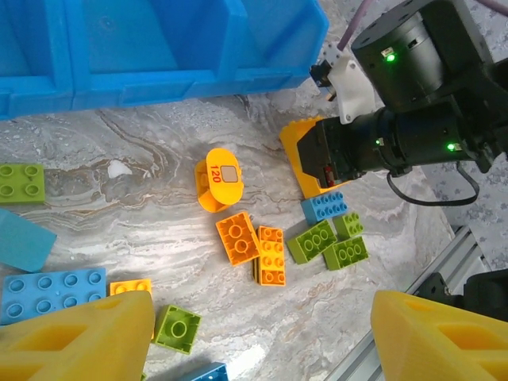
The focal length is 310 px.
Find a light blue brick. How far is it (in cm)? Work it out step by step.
Position in the image: (329, 205)
Edges: (320, 195), (328, 218)
Apparent span = √((328 − 320)² + (218 − 195)²) = 24 px
Physical span ≈ 3.1 cm
Depth = focal length × physical span / apparent span = 310 × 3.1 / 24 = 40.0 cm
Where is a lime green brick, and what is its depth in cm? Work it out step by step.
Position in the image: (313, 242)
Edges: (306, 232), (318, 253)
Apparent span = √((318 − 306)² + (253 − 232)²) = 24 px
Physical span ≈ 3.0 cm
Depth = focal length × physical span / apparent span = 310 × 3.0 / 24 = 38.8 cm
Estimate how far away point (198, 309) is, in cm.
29.4
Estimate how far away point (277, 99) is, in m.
0.462
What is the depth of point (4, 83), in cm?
21.4
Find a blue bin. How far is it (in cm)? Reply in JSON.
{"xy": [36, 77], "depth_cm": 22.6}
